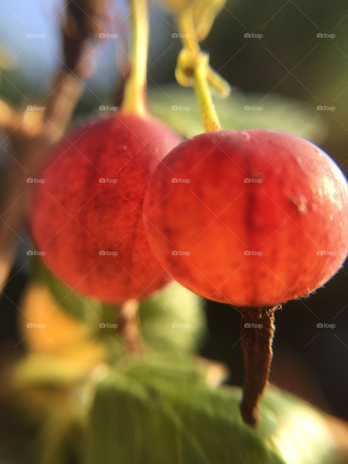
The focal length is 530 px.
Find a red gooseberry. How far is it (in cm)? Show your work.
Position in the image: (101, 207)
Edge pixels: (91, 294), (115, 114)
Span in the image = sqrt((115 - 91)**2 + (294 - 114)**2) = 182 px
True span ~ 1.0 cm
Depth = focal length * true span / span in the image = 530 * 1.0 / 182 = 2.9 cm
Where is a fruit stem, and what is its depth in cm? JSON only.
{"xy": [197, 72], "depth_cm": 3.0}
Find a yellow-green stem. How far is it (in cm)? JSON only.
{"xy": [205, 95], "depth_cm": 2.8}
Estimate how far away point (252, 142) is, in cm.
2.5
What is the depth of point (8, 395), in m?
0.044
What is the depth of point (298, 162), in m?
0.024
